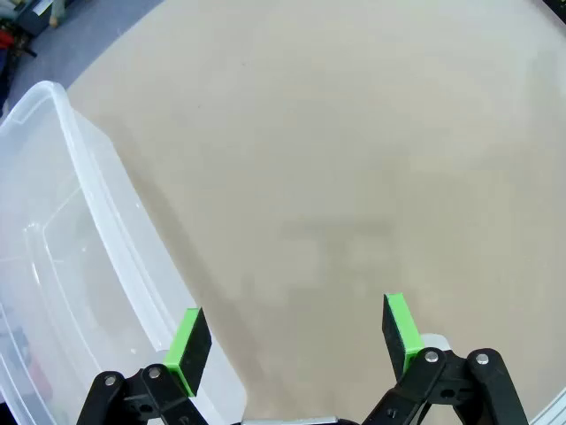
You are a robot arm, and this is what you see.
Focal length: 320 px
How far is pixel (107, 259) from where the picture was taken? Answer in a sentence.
It's 10.9 in away.
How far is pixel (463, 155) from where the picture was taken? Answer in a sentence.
It's 9.3 in away.
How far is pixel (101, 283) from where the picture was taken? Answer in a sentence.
It's 10.9 in away.
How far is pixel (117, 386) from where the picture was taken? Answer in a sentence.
It's 3.7 in away.
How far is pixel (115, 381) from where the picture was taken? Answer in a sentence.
It's 3.8 in away.
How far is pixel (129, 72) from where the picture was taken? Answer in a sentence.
It's 11.9 in away.
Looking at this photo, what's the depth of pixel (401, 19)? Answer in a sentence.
The camera is 10.1 in from pixel (401, 19).
